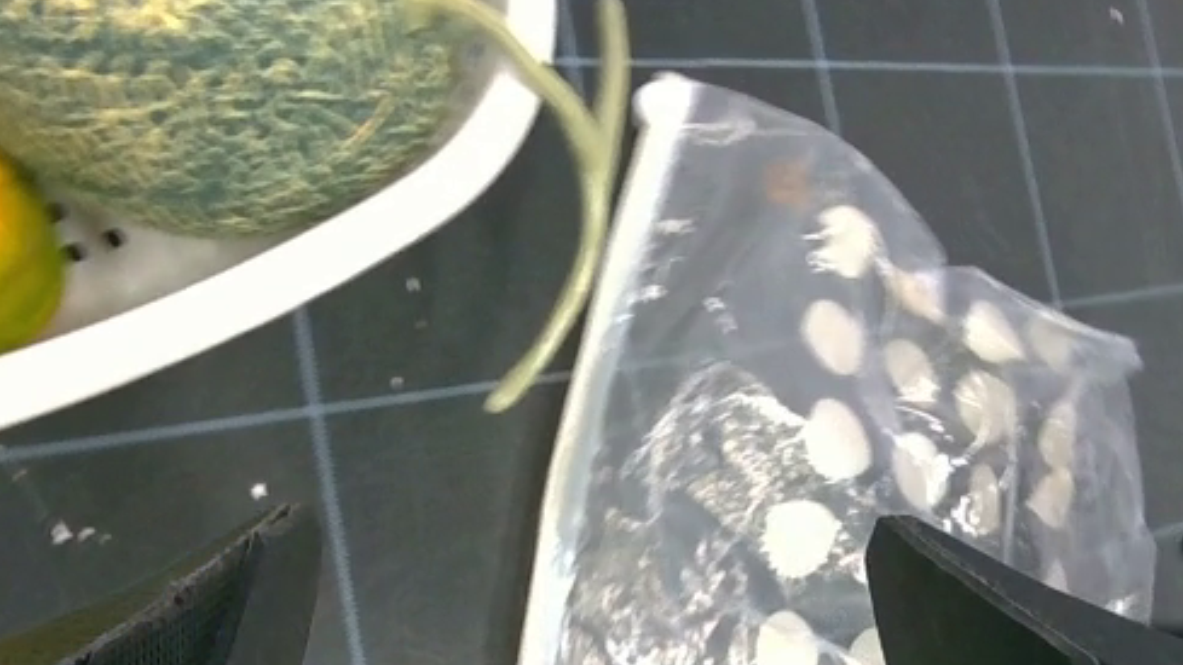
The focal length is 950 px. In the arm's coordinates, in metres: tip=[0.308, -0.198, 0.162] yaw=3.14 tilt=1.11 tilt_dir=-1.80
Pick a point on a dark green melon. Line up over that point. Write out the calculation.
Dark green melon: pixel (168, 18)
Spot straight below the gripper: (394, 568)
Error right in the image ≈ -0.068 m
Error up in the image ≈ 0.090 m
Image right, in the arm's axes = (cos(yaw), sin(yaw)) = (cos(3.14), sin(3.14)) = (-1.000, 0.002)
Image up, in the arm's axes = (-sin(yaw), cos(yaw)) = (-0.002, -1.000)
Move = error right × image right + error up × image up = -0.068 × (-1.000, 0.002) + 0.090 × (-0.002, -1.000) = (0.068, -0.090) m
Target = tip + move = (0.308, -0.198) + (0.068, -0.090) = (0.376, -0.288) m
Distance to move = √(0.068² + (-0.090)²) = 0.113 m
Lined up already (within 0.02 m)? 0.113 ≥ 0.02, so no
